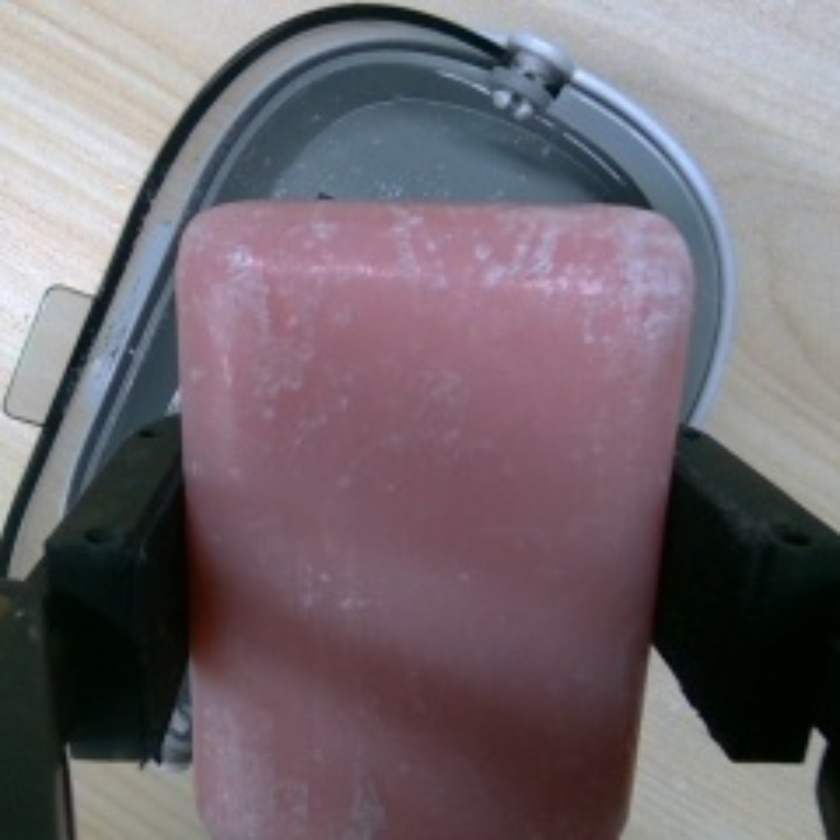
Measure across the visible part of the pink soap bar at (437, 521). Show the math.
Real size ≈ 4.9 cm
Endpoints: (190, 521), (663, 521)
Apparent size = 663 - 190 = 473 px
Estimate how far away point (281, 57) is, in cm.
14.6
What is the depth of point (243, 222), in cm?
7.2
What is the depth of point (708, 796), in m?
0.171
